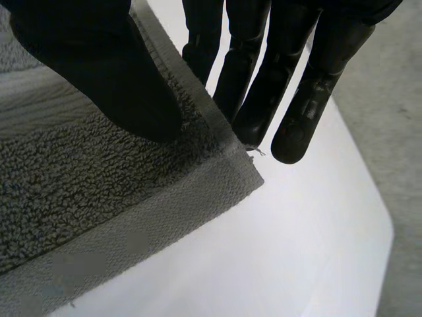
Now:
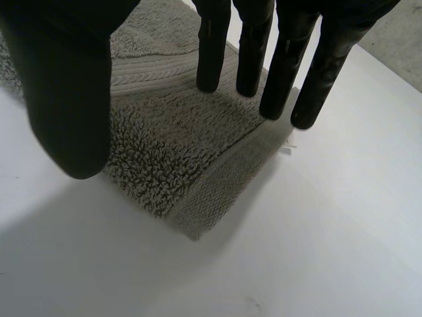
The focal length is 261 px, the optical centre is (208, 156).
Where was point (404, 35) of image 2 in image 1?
[382, 129]
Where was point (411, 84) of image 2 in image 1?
[371, 173]
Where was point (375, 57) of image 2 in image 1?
[352, 135]
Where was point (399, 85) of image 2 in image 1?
[359, 172]
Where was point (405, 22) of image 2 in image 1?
[388, 117]
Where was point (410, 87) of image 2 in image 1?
[368, 177]
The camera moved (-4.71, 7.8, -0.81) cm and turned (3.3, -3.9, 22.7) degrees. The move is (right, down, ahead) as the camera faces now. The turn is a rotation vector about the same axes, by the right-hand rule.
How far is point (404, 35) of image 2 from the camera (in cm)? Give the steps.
Same point in image 1: (382, 129)
Lens distortion: small
Without the rotation = (382, 129) rotated by (-3.3, 3.9, -22.7) degrees = (384, 72)
Shift in y = 72 - 35 = 37 px
Pixels from centre = 72 - 156 = -84 px
Depth = (focal length · move down - pixels from centre · move ahead) / shift = (261 · 7.8 - (-84) · (-0.81)) / 37 = (2035.8 - 68.04) / 37 = 1967.76 / 37 = 53.2 cm
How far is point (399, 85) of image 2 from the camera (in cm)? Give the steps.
Same point in image 1: (359, 172)
Lens distortion: small
Without the rotation = (359, 172) rotated by (-3.3, 3.9, -22.7) degrees = (380, 122)
Shift in y = 122 - 85 = 37 px
Pixels from centre = 122 - 156 = -34 px
Depth = (focal length · move down - pixels from centre · move ahead) / shift = (261 · 7.8 - (-34) · (-0.81)) / 37 = (2035.8 - 27.54) / 37 = 2008.26 / 37 = 54.3 cm
